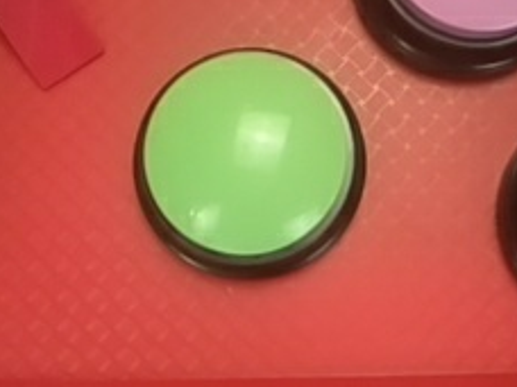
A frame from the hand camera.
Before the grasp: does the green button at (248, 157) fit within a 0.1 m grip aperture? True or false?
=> True
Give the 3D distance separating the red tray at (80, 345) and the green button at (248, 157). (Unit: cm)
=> Somewhere around 10.0 cm.
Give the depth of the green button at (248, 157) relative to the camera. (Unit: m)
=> 0.251 m from the camera.
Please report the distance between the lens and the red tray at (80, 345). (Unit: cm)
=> 28.4 cm.
